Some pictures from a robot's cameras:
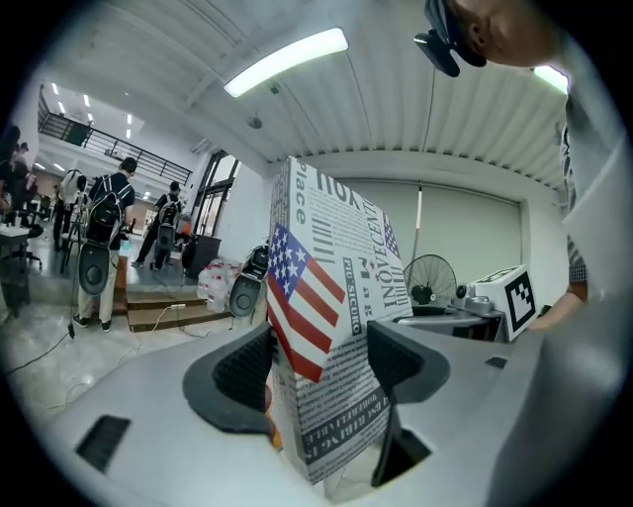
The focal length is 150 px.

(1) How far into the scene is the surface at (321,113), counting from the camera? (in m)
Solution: 1.40 m.
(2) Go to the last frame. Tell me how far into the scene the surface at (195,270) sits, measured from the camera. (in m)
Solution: 2.24 m.
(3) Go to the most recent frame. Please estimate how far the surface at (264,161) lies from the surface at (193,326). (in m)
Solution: 2.96 m.
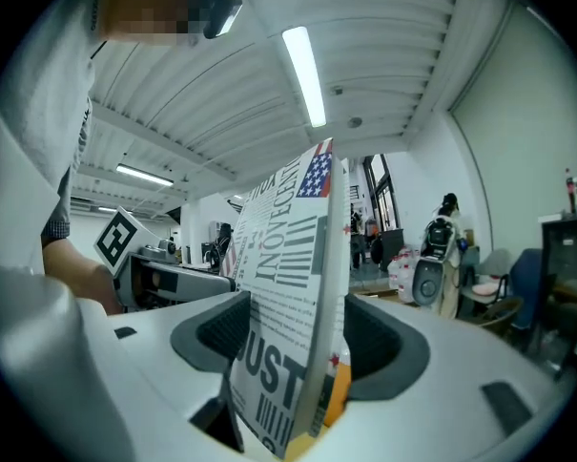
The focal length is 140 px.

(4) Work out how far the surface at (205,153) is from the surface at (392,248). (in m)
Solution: 3.93 m.
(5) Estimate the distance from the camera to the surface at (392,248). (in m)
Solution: 2.40 m.
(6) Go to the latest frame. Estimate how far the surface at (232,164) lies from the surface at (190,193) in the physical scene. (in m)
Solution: 1.97 m.
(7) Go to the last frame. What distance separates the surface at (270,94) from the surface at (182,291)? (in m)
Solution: 2.01 m.
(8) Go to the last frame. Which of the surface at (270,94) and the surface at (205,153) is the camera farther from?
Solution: The surface at (205,153).
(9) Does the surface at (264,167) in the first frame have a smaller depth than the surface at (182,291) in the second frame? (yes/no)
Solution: No.
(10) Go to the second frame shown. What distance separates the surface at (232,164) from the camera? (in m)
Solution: 2.72 m.
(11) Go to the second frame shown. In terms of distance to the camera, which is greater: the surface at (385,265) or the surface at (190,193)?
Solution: The surface at (190,193).
